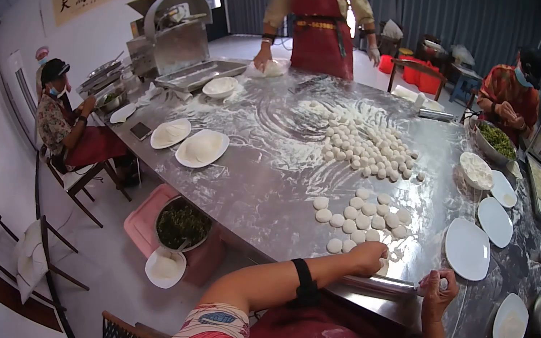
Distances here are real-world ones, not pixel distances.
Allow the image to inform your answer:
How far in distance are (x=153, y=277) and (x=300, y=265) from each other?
669 millimetres

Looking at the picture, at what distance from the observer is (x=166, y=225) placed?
2.715 ft

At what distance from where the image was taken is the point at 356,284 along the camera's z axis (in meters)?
0.378

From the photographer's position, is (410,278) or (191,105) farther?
(191,105)

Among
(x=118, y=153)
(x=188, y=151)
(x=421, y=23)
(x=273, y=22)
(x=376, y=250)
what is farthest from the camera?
(x=421, y=23)

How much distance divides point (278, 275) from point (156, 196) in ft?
2.885

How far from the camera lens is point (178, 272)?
2.363 feet

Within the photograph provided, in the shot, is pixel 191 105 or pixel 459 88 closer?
pixel 191 105

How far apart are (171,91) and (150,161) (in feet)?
1.915

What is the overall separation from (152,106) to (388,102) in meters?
1.176

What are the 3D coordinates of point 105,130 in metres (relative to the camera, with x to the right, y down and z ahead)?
(-1.001, -0.240, 1.051)

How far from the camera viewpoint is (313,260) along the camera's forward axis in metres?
0.351

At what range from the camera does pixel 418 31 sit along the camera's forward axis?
2163 millimetres

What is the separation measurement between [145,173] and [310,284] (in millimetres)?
1416

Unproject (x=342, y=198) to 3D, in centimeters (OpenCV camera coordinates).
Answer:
(19.3, 7.9, 56.5)

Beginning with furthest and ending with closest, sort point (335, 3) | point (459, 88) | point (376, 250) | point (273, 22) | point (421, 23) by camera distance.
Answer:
point (421, 23), point (459, 88), point (273, 22), point (335, 3), point (376, 250)

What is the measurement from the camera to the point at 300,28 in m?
0.962

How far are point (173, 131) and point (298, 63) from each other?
0.759 m

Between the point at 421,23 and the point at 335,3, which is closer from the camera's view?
the point at 335,3

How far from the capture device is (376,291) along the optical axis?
0.373 m

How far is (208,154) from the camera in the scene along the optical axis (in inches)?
27.89

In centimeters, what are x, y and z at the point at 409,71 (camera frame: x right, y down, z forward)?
(168.7, -121.6, 212.6)

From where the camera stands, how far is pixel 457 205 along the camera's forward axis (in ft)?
1.611
